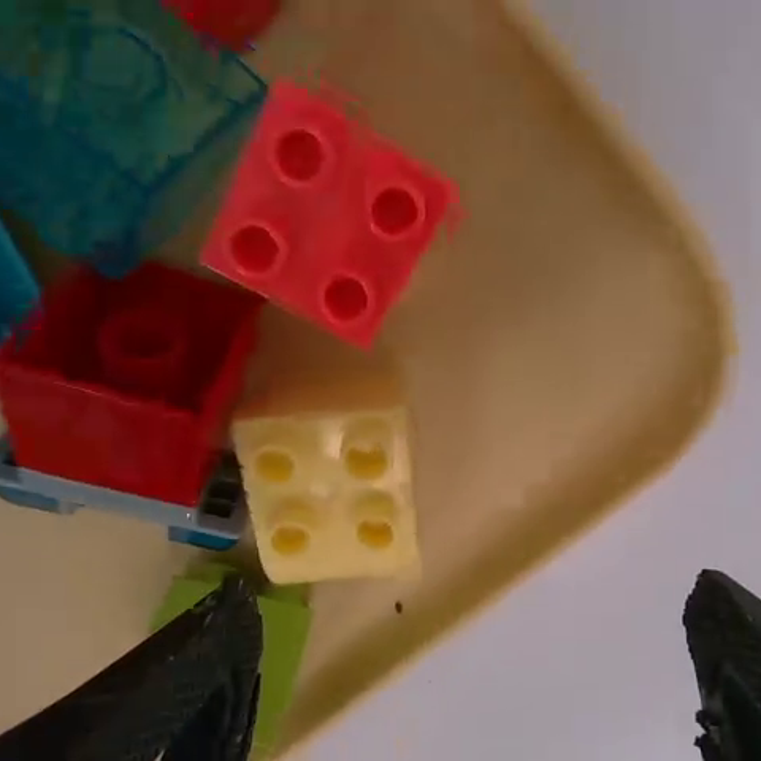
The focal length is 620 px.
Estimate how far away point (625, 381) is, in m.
0.137
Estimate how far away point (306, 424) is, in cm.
11.6
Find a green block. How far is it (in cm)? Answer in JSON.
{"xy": [282, 606], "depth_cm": 14.1}
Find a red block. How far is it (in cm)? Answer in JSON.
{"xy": [121, 379], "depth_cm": 10.2}
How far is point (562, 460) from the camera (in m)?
0.145
